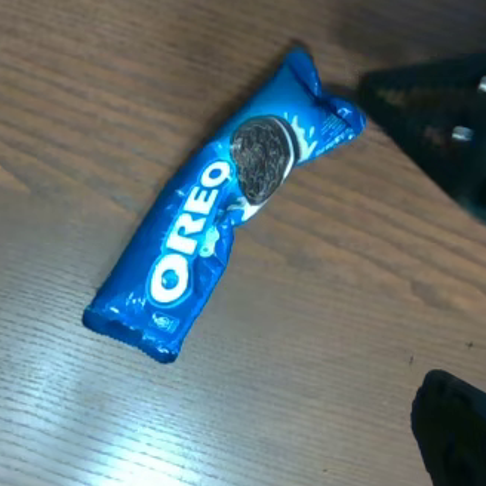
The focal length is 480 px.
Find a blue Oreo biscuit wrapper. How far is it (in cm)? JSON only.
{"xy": [295, 122], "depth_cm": 26.1}
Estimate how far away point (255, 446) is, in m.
0.304
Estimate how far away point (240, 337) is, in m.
0.300
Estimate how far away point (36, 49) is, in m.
0.287
